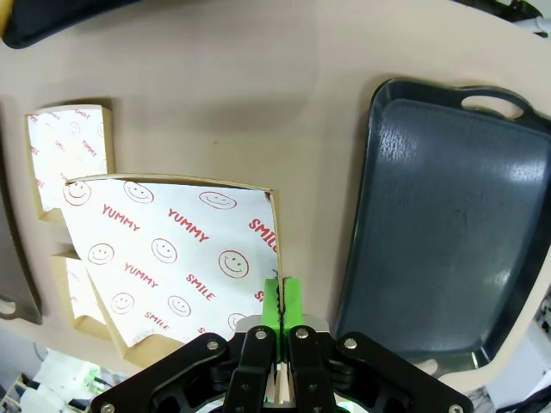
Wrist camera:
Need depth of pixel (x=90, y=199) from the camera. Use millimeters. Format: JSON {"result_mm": 135}
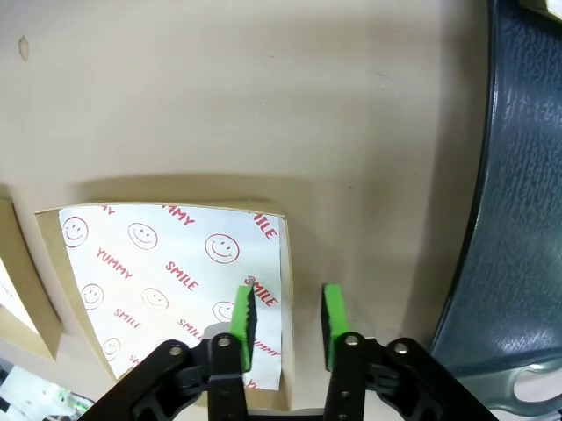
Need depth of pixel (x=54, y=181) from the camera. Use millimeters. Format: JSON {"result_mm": 151}
